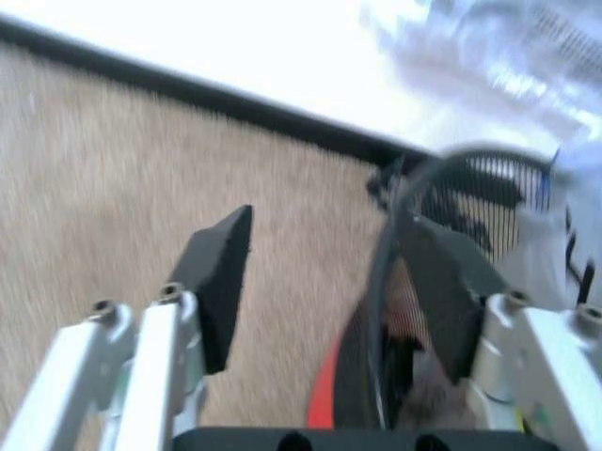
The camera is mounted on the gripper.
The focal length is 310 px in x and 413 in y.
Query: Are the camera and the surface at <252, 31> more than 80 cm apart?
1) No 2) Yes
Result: 1) No
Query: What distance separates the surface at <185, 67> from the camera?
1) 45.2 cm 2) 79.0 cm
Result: 1) 45.2 cm
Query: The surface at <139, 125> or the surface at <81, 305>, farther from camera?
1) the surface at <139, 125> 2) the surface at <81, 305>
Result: 1) the surface at <139, 125>
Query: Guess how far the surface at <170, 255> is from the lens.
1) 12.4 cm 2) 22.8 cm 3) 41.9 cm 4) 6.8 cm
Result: 3) 41.9 cm
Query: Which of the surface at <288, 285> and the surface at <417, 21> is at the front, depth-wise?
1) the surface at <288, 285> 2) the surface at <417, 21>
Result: 2) the surface at <417, 21>
